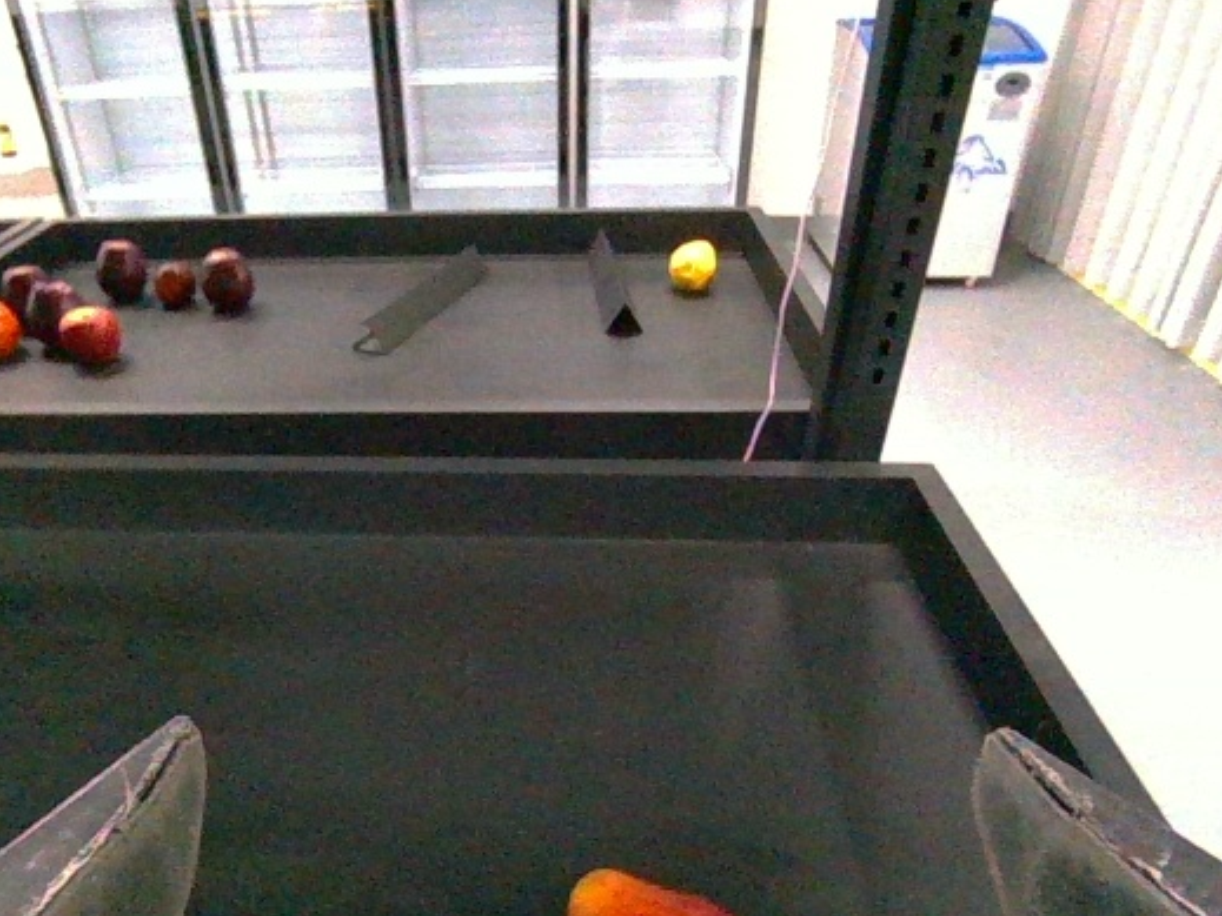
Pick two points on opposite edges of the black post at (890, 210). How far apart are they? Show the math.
True span ≈ 7.4 cm
Endpoints: (845, 199), (938, 223)
Apparent span = √((938 − 845)² + (223 − 199)²) = 96 px
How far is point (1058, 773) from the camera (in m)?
0.09
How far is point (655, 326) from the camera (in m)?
1.23
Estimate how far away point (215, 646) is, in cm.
74.4
